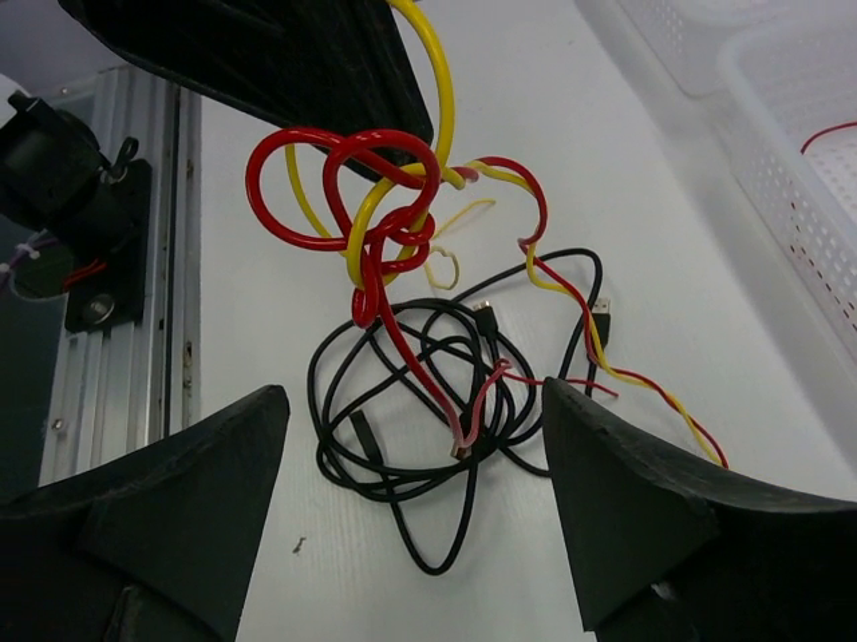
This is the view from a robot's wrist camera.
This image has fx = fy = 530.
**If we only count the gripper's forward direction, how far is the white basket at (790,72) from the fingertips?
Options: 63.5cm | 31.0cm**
31.0cm

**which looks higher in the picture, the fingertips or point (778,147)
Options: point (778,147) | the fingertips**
point (778,147)

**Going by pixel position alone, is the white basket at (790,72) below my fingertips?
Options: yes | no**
no

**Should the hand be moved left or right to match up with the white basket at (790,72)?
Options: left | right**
right

